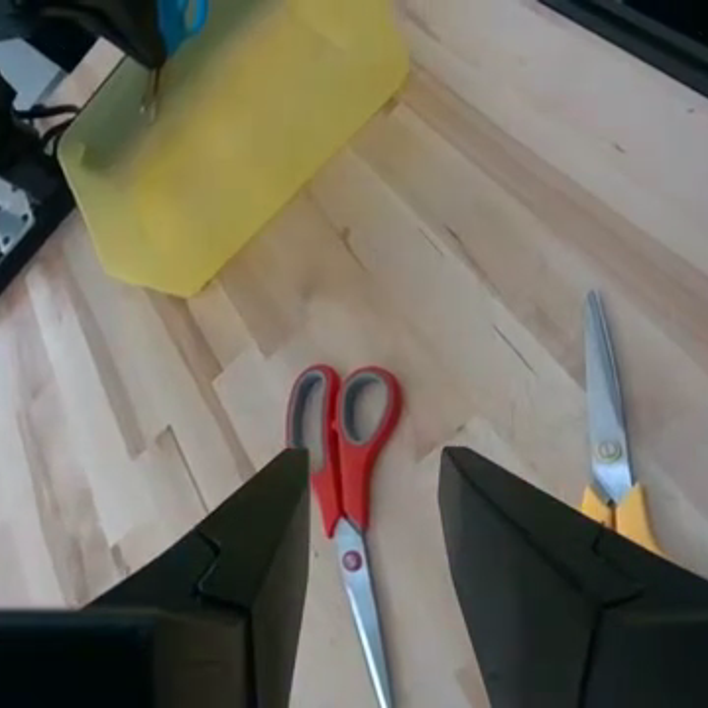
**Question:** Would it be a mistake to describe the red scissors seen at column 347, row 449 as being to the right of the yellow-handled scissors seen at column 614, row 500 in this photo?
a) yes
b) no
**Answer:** a) yes

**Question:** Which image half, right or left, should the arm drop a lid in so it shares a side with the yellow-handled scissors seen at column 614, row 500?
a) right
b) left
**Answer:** a) right

